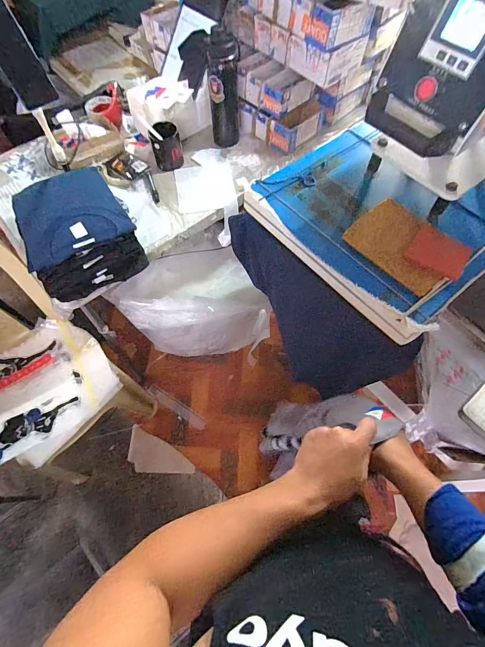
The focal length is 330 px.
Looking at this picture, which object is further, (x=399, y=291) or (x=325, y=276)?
(x=325, y=276)

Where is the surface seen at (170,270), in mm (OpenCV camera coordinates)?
(-253, -186, 1163)

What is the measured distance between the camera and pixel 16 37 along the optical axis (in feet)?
4.555

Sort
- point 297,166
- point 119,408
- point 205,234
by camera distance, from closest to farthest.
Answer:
1. point 297,166
2. point 205,234
3. point 119,408

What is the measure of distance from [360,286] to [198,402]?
1070 mm

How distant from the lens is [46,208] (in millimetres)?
744

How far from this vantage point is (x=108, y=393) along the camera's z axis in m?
1.002

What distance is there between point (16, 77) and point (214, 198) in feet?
4.103

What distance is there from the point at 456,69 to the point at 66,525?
1.785m

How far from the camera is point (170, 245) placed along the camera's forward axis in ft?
2.901

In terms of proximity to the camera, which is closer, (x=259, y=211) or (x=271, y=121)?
(x=259, y=211)

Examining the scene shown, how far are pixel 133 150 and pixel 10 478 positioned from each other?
1.353 meters

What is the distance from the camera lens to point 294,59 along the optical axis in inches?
35.71

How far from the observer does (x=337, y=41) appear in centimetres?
81.7

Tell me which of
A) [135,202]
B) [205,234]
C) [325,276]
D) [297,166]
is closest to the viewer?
[325,276]

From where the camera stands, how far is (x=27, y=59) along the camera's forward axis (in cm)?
144.0

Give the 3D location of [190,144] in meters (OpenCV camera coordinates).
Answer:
(-0.172, -0.592, 1.093)

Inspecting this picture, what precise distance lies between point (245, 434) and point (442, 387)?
763 millimetres

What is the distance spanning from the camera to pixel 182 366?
5.074 feet

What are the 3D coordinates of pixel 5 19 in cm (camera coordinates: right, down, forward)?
(-96.2, -123.8, 134.4)

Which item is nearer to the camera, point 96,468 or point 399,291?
point 399,291

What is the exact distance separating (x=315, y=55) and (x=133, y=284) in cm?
83.2

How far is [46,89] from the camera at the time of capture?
1.519m
